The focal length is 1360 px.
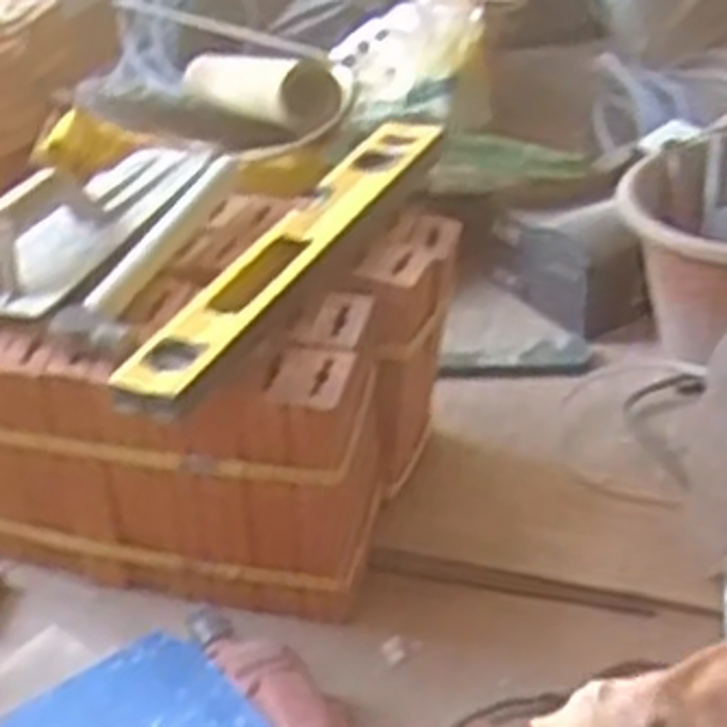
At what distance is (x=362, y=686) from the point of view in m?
1.032

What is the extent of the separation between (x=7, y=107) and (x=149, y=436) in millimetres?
643

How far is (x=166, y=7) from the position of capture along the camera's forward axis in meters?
1.758

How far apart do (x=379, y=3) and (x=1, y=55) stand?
0.473 metres

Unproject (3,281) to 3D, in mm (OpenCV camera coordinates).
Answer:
(-280, -64, 1041)

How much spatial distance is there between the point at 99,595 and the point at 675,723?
0.716 metres

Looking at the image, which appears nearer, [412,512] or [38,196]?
[38,196]

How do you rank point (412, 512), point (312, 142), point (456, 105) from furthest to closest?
point (456, 105) > point (312, 142) > point (412, 512)

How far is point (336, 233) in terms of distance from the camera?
1093 millimetres

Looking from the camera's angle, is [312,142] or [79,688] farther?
[312,142]

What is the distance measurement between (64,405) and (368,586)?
295 millimetres

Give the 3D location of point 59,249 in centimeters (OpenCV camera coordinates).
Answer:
(-24.6, -9.3, 108.8)

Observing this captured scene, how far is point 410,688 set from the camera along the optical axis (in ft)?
3.352

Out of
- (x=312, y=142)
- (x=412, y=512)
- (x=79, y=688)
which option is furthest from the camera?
(x=312, y=142)

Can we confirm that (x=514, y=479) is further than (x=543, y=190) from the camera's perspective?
No

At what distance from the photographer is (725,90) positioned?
1.703m

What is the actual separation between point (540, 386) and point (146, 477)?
437 mm

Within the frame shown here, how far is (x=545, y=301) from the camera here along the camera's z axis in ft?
4.621

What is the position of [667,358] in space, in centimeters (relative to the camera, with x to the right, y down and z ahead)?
(28.1, -0.5, 130.7)

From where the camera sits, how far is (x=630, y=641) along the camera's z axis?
3.530 ft

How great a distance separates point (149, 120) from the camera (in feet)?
5.326

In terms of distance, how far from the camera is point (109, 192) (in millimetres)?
1130

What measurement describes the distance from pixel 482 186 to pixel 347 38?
0.346 meters
